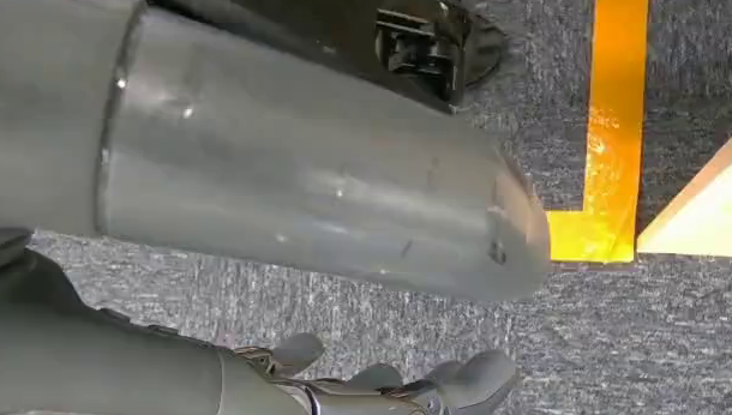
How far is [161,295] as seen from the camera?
2.732 feet

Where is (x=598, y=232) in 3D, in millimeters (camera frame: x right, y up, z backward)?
(288, -31, -634)

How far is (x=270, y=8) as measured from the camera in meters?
0.201

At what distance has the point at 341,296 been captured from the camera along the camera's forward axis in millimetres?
734

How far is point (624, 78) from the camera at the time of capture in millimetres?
652

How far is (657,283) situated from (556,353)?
0.473 feet

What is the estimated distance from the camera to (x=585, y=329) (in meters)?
0.618

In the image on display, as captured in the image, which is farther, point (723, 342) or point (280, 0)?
point (723, 342)

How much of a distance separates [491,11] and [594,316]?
42.8cm

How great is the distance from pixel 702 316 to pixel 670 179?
166mm

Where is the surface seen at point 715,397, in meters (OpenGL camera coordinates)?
(0.398, -0.216, -0.563)

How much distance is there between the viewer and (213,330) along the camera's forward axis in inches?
31.26

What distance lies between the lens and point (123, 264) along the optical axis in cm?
86.8

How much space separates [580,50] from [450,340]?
1.354ft

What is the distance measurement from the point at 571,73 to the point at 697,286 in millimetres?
303

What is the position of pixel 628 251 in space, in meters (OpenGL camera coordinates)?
(0.318, -0.053, -0.617)

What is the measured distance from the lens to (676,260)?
0.595 meters

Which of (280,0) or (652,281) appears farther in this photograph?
(652,281)

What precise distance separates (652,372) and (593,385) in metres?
0.068

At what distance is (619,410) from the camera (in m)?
0.592
